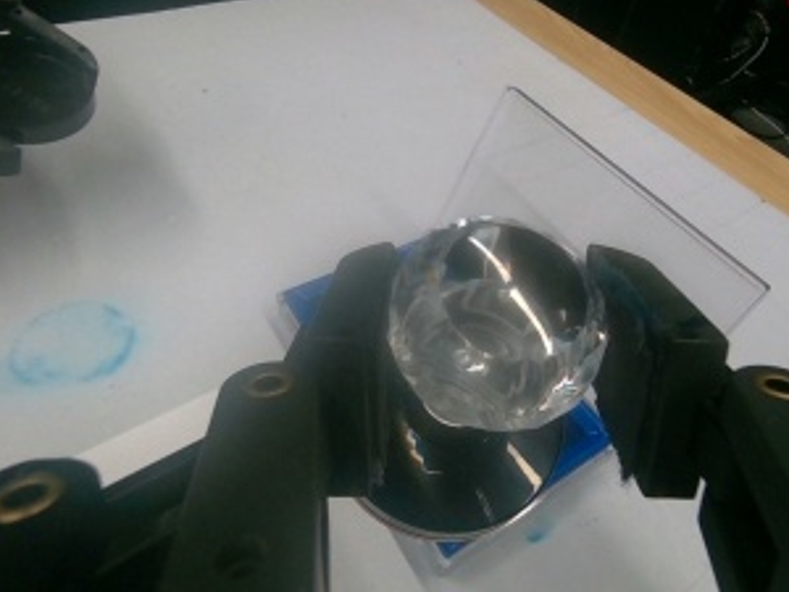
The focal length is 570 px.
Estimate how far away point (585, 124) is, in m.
0.413
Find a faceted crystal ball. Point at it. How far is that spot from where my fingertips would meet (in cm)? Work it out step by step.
Where the fingertips would meet: at (488, 309), depth ≈ 11.2 cm
Faceted crystal ball: at (495, 335), depth ≈ 9.1 cm
Forward = object depth - fingertip depth = 9.1 - 11.2 = -2.1 cm
Right of the fingertips ≈ -0.1 cm
Down from the fingertips ≈ 0.3 cm
Distance = sqrt(forward^2 + right^2 + down^2) = sqrt((-2.1)^2 + (-0.1)^2 + 0.3^2) = 2.1 cm
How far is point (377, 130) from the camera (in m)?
0.378
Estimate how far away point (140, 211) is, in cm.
30.4
